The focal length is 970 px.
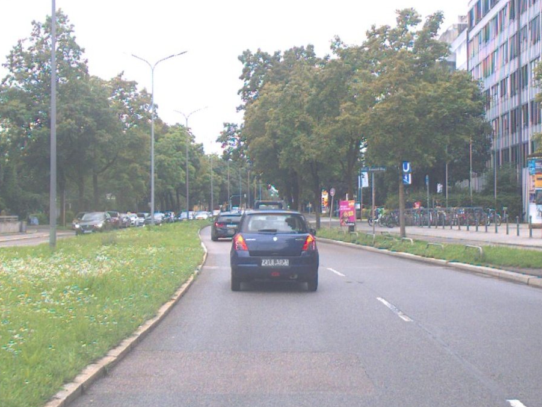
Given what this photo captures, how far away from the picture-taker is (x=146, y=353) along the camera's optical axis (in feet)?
35.0

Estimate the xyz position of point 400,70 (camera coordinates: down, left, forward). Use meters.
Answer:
(-4.90, -4.99, 37.32)

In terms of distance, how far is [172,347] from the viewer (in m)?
10.9

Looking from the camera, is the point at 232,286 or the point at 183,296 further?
the point at 232,286

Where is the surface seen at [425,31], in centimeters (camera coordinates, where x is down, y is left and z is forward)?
(-652, -616, 3851)

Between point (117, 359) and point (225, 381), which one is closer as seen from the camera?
point (225, 381)

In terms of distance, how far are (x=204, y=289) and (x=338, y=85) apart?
31.3m

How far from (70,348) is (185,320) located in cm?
514

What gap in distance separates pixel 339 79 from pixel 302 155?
9715 mm

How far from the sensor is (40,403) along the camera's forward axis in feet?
23.0

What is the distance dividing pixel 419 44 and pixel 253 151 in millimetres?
42013

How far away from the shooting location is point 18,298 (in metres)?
13.9

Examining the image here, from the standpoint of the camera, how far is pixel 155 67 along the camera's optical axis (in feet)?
190

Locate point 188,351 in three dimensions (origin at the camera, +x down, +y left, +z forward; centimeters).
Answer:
(156, 90, 1070)

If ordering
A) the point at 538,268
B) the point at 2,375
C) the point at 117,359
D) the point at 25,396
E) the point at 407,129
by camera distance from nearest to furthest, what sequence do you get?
the point at 25,396
the point at 2,375
the point at 117,359
the point at 538,268
the point at 407,129

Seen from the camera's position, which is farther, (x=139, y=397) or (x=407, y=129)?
(x=407, y=129)

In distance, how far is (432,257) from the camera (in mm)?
28932

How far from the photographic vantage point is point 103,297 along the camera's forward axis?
1466 cm

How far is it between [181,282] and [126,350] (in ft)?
24.7

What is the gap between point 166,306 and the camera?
1467 cm

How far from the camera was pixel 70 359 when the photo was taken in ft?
28.4

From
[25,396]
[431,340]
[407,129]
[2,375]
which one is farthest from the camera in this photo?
[407,129]

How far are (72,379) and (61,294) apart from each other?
6734 millimetres
